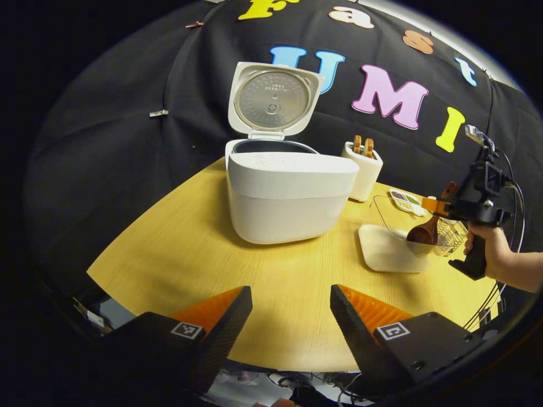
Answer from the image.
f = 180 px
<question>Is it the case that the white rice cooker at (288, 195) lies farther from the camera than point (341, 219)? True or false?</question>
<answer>False.</answer>
